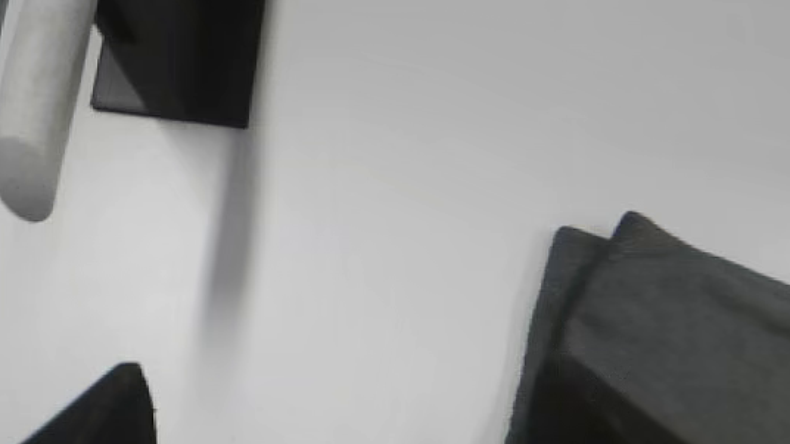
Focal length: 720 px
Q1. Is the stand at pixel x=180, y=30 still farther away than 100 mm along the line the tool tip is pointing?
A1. Yep

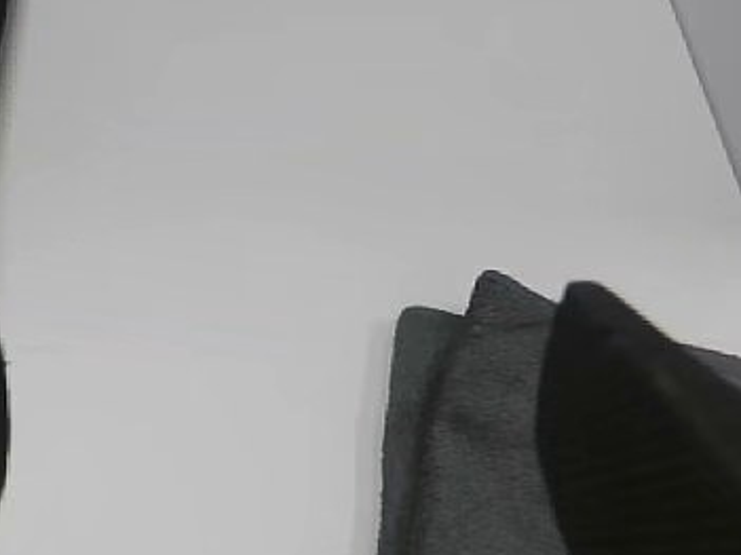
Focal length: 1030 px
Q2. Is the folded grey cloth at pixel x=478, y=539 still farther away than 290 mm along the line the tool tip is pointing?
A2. Nope

